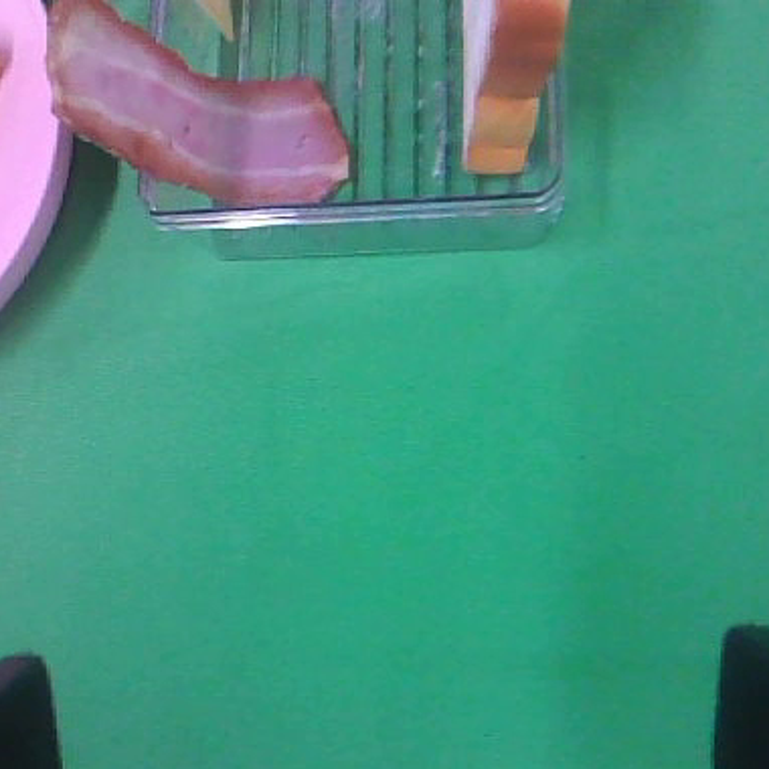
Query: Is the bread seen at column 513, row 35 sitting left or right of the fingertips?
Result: Right, I think.
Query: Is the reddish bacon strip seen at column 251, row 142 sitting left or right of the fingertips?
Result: Left, I think.
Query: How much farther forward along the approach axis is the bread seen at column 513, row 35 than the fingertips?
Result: 17.0 centimetres more.
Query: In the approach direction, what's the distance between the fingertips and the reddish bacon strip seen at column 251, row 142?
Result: About 26.2 centimetres along the axis.
